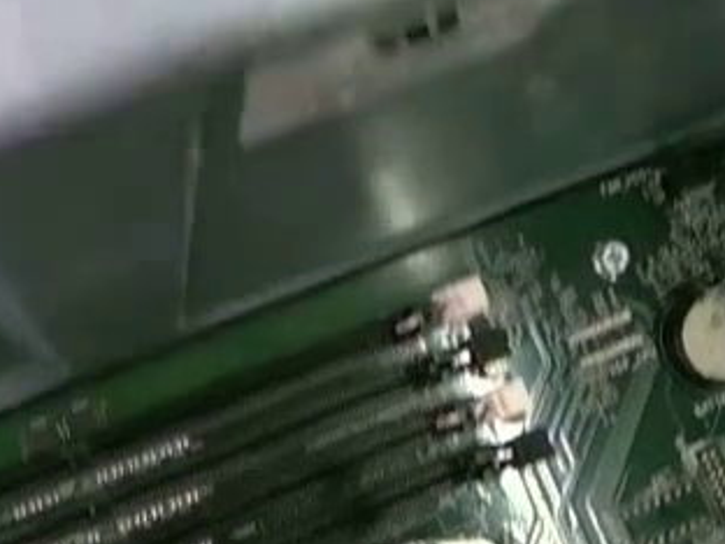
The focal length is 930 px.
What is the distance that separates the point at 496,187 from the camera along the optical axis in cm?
17.6

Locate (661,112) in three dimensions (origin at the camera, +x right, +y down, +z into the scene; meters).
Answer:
(0.051, -0.027, 0.171)

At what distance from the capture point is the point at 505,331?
7.75 inches

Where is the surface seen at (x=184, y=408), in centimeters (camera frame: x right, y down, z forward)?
(-3.5, 2.7, 17.7)

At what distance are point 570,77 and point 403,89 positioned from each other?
0.112ft

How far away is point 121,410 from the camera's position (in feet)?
0.574

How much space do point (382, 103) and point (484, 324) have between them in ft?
0.299

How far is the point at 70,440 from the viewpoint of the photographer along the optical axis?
0.562ft

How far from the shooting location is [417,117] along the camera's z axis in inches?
4.16

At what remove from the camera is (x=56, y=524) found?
0.167m

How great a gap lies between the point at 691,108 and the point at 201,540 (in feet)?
0.400

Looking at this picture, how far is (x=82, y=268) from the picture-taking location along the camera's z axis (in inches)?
4.18

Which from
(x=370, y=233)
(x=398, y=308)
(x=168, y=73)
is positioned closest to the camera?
(x=168, y=73)

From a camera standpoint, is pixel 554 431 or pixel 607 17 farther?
pixel 554 431

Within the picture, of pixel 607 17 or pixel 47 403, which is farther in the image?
pixel 47 403

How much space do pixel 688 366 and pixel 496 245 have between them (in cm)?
4.6

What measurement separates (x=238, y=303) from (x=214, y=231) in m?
0.062

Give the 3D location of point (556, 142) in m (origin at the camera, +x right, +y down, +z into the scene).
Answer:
(0.030, -0.020, 0.156)

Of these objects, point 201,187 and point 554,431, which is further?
point 554,431

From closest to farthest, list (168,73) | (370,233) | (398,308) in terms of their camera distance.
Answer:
(168,73) → (370,233) → (398,308)

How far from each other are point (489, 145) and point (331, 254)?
0.141 feet

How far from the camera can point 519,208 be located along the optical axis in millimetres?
200

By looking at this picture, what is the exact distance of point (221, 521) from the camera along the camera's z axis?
17.4 cm
